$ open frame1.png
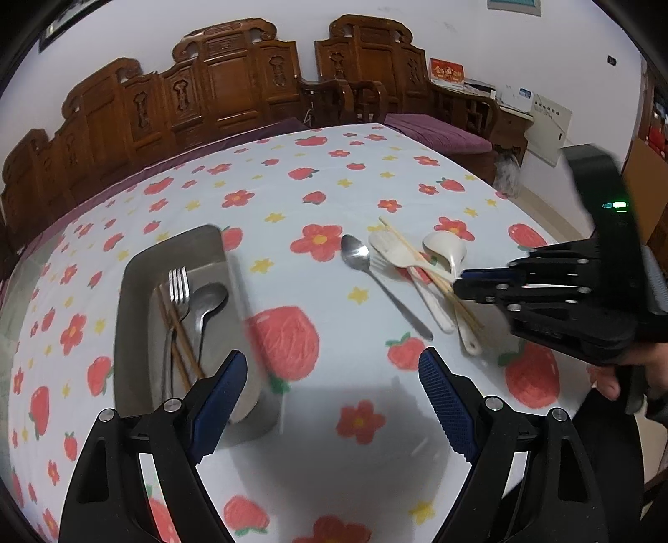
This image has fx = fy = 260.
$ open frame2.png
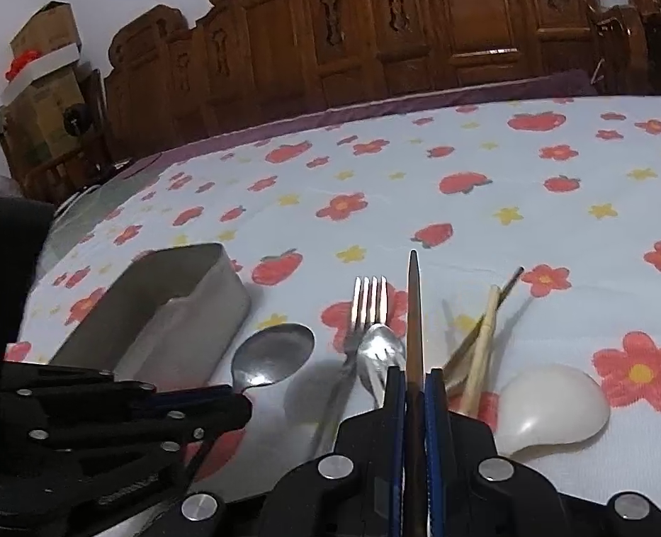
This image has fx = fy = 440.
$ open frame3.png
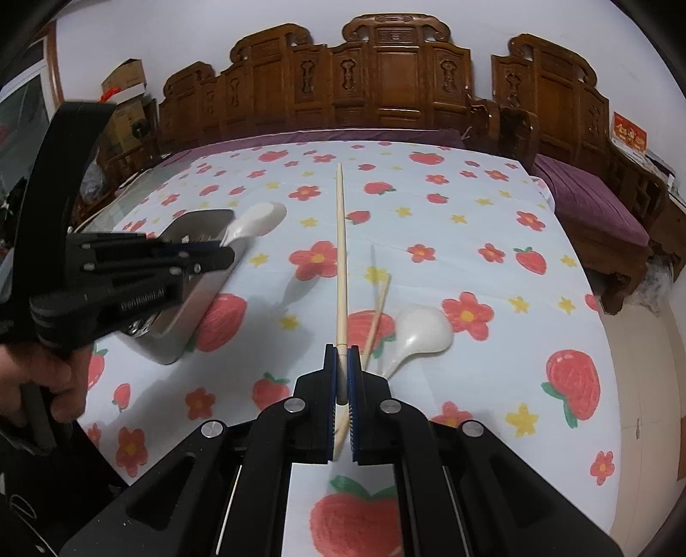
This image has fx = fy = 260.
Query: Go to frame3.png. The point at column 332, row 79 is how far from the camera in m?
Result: The camera is 1.015 m from the point at column 332, row 79.
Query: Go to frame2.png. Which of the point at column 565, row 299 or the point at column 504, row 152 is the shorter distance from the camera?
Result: It looks like the point at column 565, row 299 is nearer.
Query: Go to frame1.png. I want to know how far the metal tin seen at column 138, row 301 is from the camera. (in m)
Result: Maybe 0.221 m.
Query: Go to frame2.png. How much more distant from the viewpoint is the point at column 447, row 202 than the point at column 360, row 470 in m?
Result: 0.317 m.
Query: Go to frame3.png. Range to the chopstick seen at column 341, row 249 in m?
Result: Around 0.168 m.
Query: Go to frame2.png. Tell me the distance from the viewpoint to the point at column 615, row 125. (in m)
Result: It's about 0.435 m away.
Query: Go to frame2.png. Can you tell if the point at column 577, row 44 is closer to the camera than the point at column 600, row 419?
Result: No.
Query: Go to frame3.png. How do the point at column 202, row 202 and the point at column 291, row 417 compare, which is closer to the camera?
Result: The point at column 291, row 417, it seems.
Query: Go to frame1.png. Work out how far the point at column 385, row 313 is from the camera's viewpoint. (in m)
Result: Approximately 0.237 m.
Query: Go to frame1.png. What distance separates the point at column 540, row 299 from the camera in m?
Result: Around 0.123 m.
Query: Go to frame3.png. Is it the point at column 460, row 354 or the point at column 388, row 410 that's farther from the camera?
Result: The more distant is the point at column 460, row 354.
